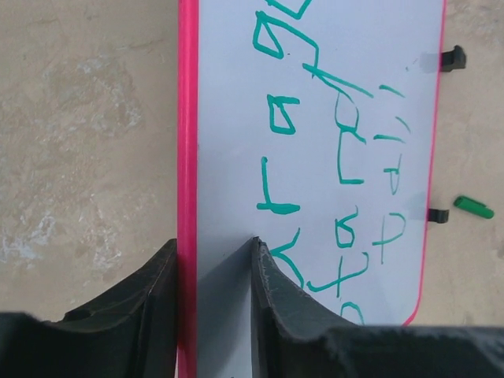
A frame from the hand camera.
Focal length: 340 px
Input: How far does the hand have to reach forward to get level with the marker at column 466, row 204 (cm)?
Output: 14.2 centimeters
Input: How big is the gap between the gripper tips and the whiteboard at column 318, row 76 (cm)?
Output: 10.0 centimeters
Input: How far must the arm move sideways so the gripper is aligned with the marker at column 466, row 204 (cm)?
Output: 25.0 centimeters right
